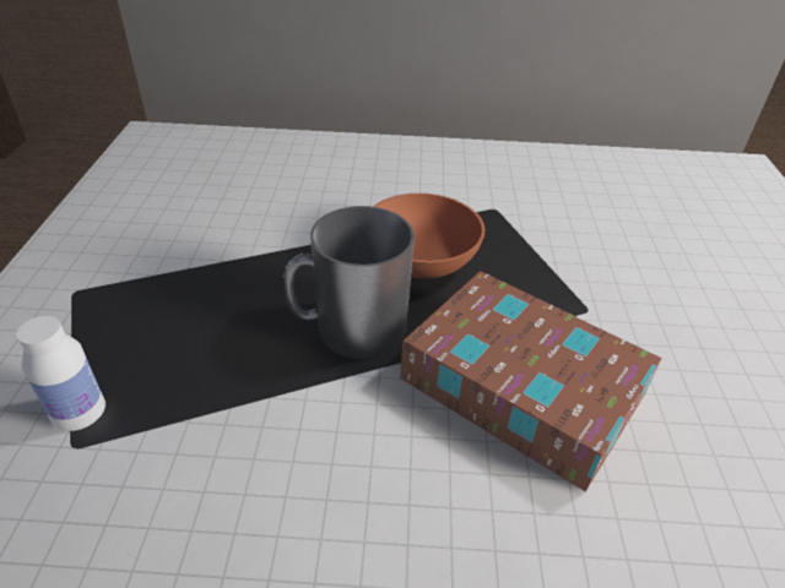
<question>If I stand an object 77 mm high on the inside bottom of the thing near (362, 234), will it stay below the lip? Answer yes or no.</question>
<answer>Yes</answer>
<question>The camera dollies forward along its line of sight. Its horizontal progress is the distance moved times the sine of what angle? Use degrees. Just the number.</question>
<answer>49</answer>
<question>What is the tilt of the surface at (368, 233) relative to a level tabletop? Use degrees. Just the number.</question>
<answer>89</answer>
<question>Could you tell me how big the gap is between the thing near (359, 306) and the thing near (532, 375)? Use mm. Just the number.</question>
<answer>27</answer>
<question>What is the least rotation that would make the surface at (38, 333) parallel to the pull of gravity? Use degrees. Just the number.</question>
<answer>90</answer>
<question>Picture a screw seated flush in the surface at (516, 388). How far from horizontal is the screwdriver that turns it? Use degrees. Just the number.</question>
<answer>90</answer>
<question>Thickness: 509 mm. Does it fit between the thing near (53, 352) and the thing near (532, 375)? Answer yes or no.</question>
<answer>No</answer>
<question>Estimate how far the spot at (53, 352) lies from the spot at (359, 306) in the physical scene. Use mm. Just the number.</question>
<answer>243</answer>
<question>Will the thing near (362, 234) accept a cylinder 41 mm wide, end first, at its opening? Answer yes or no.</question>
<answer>Yes</answer>
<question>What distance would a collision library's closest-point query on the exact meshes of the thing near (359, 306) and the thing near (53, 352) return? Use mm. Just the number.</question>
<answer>171</answer>
